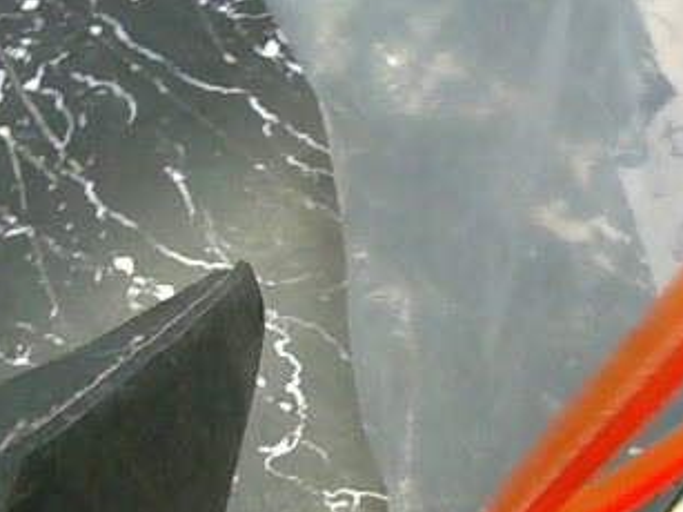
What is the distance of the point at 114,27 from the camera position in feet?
1.548

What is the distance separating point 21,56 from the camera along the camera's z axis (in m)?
0.466

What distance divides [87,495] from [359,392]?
28.5 cm

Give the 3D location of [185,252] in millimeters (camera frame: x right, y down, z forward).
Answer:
(-62, -2, 414)

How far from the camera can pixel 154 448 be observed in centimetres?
11.6

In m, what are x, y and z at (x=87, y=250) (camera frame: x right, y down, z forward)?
(-0.101, -0.003, 0.417)

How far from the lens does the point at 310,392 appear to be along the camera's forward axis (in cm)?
38.3

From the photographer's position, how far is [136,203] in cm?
42.7

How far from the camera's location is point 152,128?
0.444 m

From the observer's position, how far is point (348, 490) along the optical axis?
0.365m

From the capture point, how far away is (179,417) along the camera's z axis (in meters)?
0.123

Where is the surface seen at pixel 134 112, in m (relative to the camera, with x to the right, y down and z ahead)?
(-0.090, -0.065, 0.449)

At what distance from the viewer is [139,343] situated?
12.1cm

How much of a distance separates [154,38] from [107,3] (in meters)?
0.033

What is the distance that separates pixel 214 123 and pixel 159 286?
82 mm
